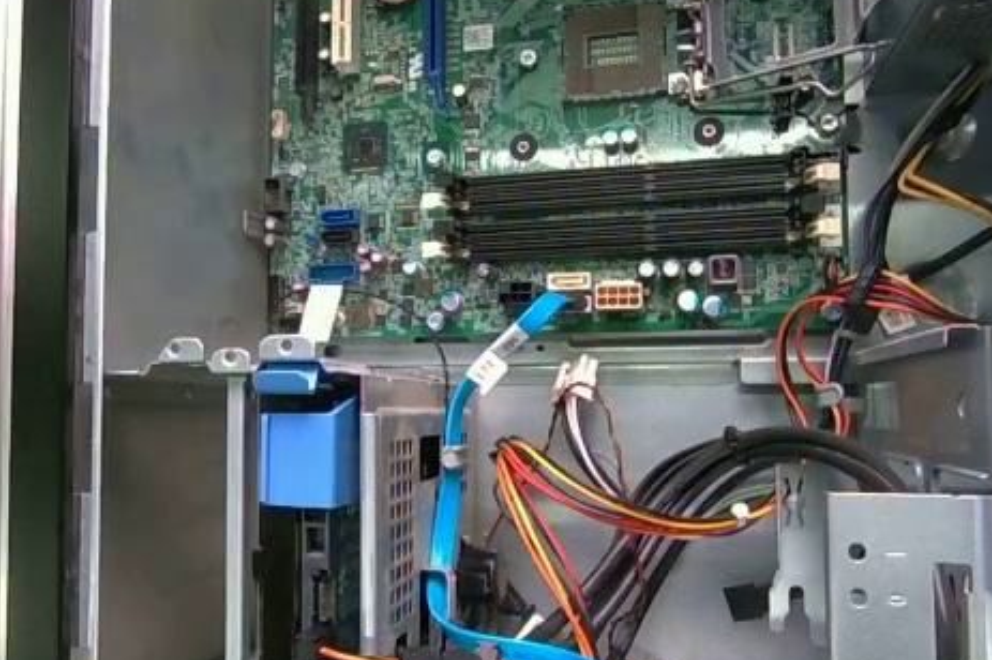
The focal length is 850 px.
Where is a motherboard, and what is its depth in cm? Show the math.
Location: (496, 138)
Edge pixels: (273, 84), (821, 84)
Size in pixels = 821 − 273 = 548 px
Physical size ≈ 23.3 cm
Depth = focal length × physical size / size in pixels = 850 × 23.3 / 548 = 36.1 cm
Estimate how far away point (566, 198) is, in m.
0.348
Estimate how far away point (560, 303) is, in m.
0.312
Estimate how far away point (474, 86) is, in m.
0.368
